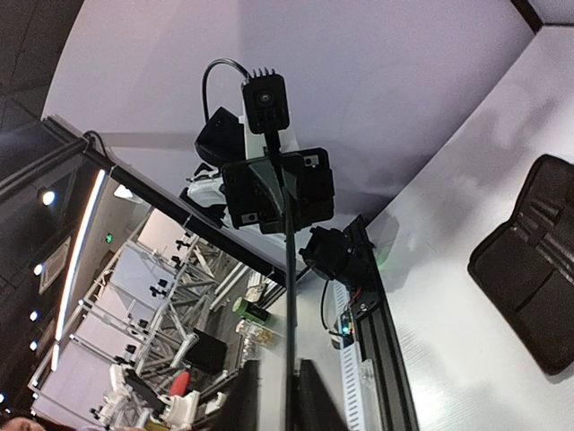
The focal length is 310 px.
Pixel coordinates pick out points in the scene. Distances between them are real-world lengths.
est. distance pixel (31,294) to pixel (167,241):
102in
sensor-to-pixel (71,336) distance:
138in
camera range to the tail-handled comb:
Not in this picture
